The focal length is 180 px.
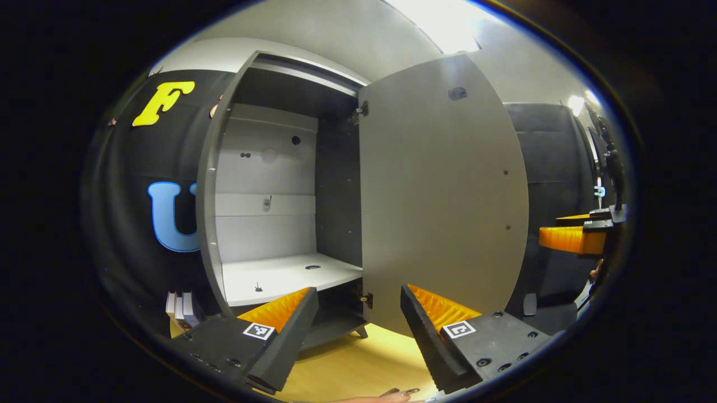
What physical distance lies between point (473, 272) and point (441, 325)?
25.4 cm

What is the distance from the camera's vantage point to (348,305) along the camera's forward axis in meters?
0.522

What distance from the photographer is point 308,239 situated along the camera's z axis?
2.154 ft

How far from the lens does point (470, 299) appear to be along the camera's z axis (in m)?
0.250

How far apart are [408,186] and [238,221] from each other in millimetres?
518

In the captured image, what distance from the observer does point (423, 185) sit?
33.6 centimetres

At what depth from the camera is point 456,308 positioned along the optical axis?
3.46 inches

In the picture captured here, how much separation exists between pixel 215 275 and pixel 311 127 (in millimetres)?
685

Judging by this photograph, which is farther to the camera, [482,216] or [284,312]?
[482,216]

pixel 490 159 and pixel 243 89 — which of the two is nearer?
pixel 490 159

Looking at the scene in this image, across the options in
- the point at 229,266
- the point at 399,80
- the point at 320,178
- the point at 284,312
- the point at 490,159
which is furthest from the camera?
the point at 320,178

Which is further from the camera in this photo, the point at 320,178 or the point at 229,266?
the point at 320,178

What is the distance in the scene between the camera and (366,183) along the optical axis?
0.450 metres

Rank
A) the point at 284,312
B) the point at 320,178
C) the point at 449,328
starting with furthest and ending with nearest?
the point at 320,178
the point at 284,312
the point at 449,328

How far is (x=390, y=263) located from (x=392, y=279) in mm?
48

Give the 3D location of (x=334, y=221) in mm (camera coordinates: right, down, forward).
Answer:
(-70, 66, 573)

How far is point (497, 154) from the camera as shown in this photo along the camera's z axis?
8.81 inches

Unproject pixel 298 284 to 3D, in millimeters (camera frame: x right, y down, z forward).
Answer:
(-135, 215, 367)

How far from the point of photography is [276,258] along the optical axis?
0.562m

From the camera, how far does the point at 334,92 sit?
43.8cm

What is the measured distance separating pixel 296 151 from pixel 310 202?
0.232 metres

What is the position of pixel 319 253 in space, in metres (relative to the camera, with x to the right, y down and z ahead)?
(-0.142, 0.217, 0.659)

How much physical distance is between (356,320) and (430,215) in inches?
17.35
